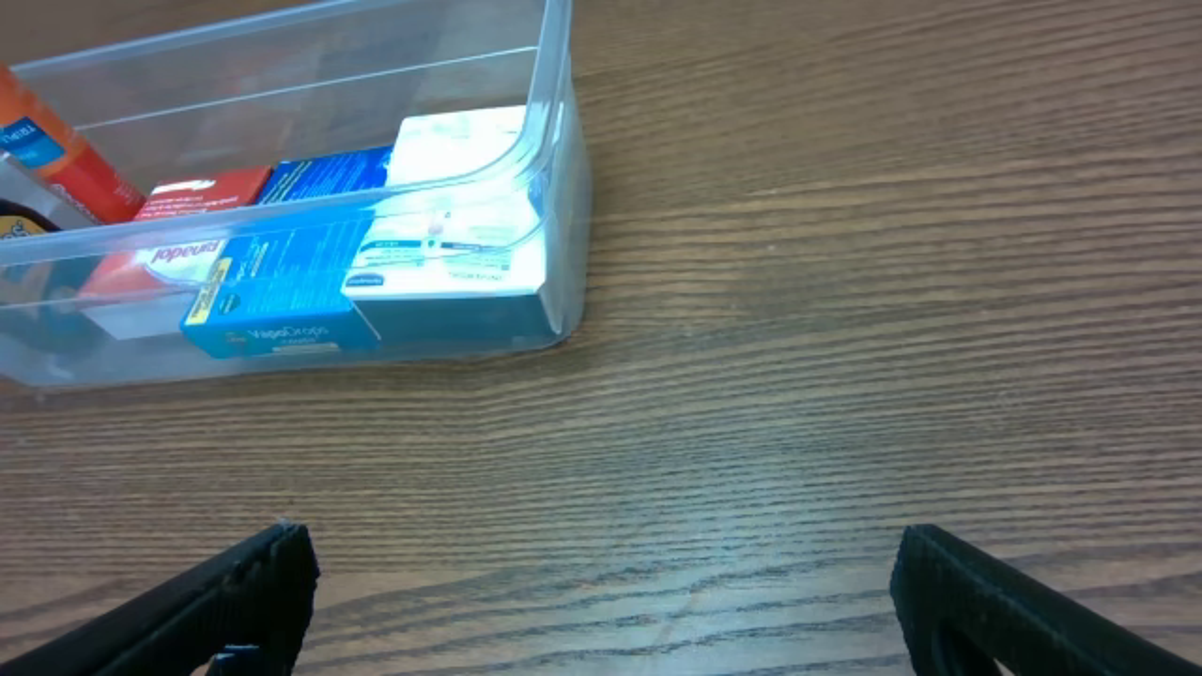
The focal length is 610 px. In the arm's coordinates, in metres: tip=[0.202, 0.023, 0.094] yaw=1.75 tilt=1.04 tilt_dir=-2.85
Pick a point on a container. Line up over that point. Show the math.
Container: pixel (556, 207)
Spot straight below the gripper: (663, 651)
Gap right in the image ≈ -0.031 m
Gap up in the image ≈ 0.157 m
Image right, in the arm's axes = (cos(yaw), sin(yaw)) = (cos(1.75), sin(1.75)) = (-0.178, 0.984)
Image up, in the arm's axes = (-sin(yaw), cos(yaw)) = (-0.984, -0.178)
Move = gap right · image right + gap up · image up = -0.031 · (-0.178, 0.984) + 0.157 · (-0.984, -0.178) = (-0.149, -0.058) m
Goal = tip + move = (0.202, 0.023) + (-0.149, -0.058) = (0.053, -0.035) m
Distance to move = √((-0.149)² + (-0.058)²) = 0.160 m
Already lined up (within 0.02 m)? 0.160 ≥ 0.02, so no
